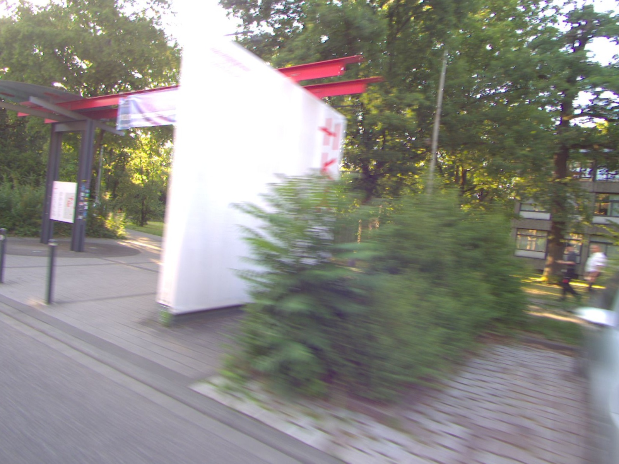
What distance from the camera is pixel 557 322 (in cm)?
693

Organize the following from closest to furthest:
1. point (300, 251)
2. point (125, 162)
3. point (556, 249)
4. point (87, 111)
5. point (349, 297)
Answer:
1. point (300, 251)
2. point (349, 297)
3. point (87, 111)
4. point (556, 249)
5. point (125, 162)

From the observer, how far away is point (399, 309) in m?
4.15

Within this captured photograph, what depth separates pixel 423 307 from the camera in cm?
460

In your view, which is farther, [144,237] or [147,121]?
[144,237]

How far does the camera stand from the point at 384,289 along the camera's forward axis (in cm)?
389

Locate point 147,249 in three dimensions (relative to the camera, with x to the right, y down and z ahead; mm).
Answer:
(-6008, 652, 14506)

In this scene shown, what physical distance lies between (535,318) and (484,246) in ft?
6.05

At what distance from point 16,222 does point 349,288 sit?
619 inches

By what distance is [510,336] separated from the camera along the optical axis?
5992mm

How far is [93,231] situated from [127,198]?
25.5 meters

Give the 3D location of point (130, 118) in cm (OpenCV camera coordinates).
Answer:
(-442, -269, 970)

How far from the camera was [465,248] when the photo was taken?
22.2 feet

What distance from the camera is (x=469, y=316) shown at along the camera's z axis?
18.5 ft

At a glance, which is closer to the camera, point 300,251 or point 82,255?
point 300,251

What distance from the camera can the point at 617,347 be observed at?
268 cm

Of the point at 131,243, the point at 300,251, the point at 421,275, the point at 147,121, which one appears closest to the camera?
the point at 300,251

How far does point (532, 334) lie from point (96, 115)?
13164 millimetres

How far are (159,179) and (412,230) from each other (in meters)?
49.7

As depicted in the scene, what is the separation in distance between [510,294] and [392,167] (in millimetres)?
11931

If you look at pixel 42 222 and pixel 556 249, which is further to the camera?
pixel 556 249

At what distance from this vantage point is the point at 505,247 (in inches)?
286

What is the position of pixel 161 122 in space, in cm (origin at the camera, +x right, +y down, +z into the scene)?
(-341, -244, 905)
